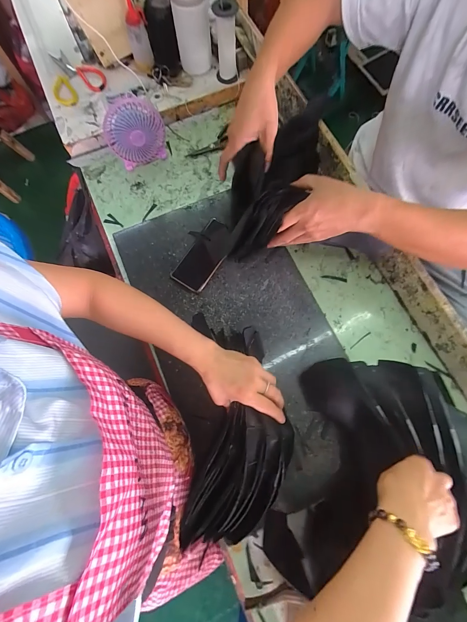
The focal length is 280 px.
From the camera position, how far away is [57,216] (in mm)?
1738

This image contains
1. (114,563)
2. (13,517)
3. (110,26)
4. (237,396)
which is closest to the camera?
(13,517)

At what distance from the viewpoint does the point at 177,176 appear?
2.277 feet

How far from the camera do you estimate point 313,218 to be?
45.7 centimetres

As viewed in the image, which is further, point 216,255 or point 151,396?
point 216,255

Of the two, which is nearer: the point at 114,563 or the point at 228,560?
the point at 114,563

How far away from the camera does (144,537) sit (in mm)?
248

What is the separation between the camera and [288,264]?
590 mm

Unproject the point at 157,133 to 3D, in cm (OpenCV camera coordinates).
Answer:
(-18.2, -42.5, 66.9)

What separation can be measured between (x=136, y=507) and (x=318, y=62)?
2.43 meters

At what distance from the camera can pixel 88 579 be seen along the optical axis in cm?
18.0

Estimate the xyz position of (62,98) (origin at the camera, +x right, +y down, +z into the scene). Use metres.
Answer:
(-0.442, -0.549, 0.719)

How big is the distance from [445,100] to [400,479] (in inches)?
26.21

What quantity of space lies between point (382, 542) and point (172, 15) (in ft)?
3.42

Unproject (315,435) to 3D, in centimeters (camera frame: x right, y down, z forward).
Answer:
(14.8, 22.3, 49.9)

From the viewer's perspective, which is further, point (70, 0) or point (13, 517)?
point (70, 0)

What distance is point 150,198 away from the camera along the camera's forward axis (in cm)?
68.0

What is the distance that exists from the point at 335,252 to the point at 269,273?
0.563ft

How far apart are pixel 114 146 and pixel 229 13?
1.254 ft

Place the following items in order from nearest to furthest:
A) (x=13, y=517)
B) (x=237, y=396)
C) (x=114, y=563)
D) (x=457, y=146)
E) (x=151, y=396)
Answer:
(x=13, y=517) < (x=114, y=563) < (x=237, y=396) < (x=151, y=396) < (x=457, y=146)

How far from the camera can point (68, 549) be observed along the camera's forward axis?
0.18 m

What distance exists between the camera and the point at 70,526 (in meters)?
0.19

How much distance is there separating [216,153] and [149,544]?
0.77 meters
